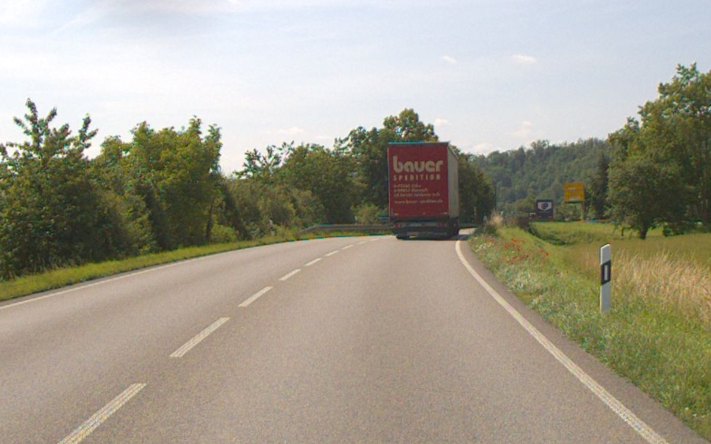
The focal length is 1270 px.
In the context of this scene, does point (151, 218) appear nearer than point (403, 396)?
No

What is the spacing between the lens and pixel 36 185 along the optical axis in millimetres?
37176

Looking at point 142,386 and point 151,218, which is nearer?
point 142,386

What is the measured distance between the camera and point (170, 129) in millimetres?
55459

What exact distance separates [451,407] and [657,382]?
198cm

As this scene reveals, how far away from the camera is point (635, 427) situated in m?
8.70

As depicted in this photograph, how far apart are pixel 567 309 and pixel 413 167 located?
3718cm

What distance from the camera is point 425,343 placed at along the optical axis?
44.4ft

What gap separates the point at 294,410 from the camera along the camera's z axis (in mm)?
9277

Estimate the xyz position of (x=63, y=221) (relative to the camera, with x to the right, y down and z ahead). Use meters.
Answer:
(-8.40, -0.02, 36.68)

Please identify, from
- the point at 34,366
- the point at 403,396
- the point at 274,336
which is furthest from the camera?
the point at 274,336

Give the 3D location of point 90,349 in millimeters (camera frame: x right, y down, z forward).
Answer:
(-2697, 1234, 13035)

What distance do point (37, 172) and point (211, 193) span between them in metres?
20.4

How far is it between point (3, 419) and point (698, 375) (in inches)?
214

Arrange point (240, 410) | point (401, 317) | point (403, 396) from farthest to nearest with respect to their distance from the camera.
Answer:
point (401, 317)
point (403, 396)
point (240, 410)

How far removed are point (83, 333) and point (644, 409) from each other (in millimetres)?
7517

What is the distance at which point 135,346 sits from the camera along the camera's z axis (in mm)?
13240

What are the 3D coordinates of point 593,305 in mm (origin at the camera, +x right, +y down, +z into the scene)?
(3095, 1037, 16508)

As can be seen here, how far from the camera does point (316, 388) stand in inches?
405

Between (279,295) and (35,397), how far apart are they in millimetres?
10320

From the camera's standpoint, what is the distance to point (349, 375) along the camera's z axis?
1113 centimetres

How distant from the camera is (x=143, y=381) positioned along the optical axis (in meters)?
10.7
